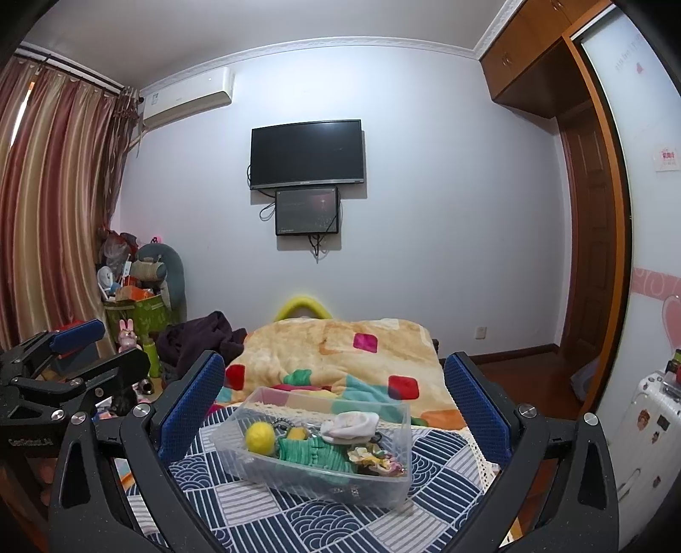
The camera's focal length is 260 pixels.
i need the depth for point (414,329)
960 mm
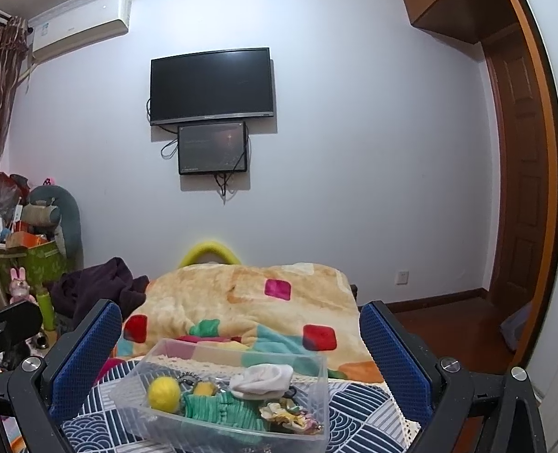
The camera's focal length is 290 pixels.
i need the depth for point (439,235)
1773 mm
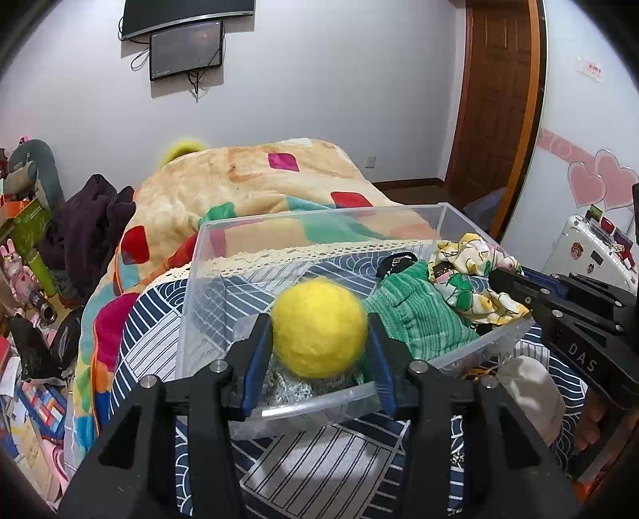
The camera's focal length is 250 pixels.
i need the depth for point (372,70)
1258 mm
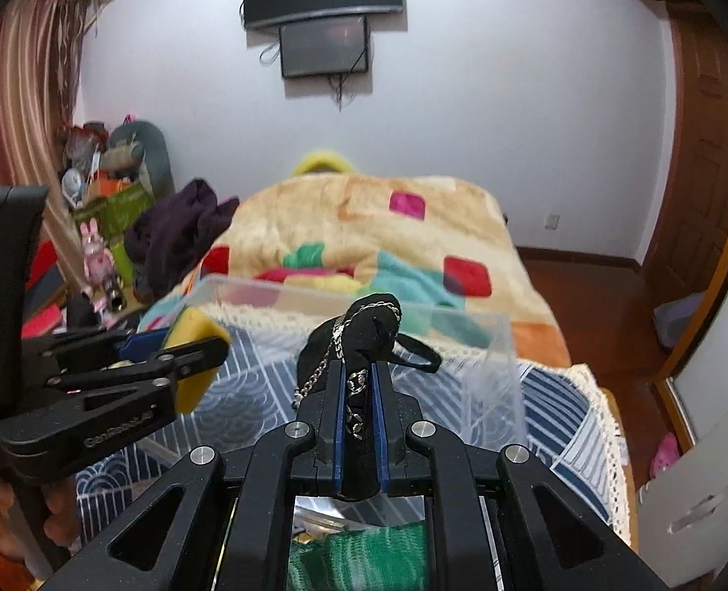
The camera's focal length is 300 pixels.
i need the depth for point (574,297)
1303 mm
